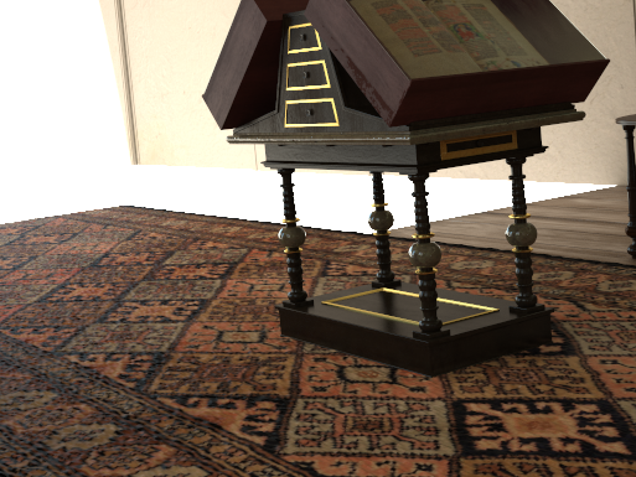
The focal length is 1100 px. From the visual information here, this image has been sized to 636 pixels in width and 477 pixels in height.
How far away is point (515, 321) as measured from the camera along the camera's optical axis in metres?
5.49

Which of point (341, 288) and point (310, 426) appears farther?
point (341, 288)

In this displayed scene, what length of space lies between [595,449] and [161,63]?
17.1 m

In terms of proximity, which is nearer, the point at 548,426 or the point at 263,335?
the point at 548,426

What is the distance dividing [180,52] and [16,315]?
12633 millimetres

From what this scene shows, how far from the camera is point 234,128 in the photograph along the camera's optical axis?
615 cm

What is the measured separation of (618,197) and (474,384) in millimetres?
6372

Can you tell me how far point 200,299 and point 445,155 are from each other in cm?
288

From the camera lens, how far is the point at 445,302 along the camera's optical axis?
5.98 meters

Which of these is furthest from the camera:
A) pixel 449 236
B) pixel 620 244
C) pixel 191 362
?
pixel 449 236

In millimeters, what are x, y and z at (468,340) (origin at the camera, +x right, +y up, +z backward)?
(718, -485, -5344)

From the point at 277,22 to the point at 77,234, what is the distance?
6.53 metres

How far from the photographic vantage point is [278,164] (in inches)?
237

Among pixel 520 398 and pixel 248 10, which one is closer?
pixel 520 398

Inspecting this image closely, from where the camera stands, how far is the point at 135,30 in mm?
20937

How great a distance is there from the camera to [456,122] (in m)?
5.03

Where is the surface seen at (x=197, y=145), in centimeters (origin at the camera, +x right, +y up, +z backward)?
(-216, 167, -1958)

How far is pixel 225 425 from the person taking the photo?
479 cm

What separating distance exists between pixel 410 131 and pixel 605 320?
1.85 m

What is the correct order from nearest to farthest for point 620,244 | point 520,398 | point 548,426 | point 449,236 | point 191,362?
point 548,426 → point 520,398 → point 191,362 → point 620,244 → point 449,236

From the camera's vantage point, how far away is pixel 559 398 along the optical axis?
476cm

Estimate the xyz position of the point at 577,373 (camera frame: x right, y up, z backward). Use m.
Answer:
(1.18, -0.61, -5.11)

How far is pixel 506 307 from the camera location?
5.74m
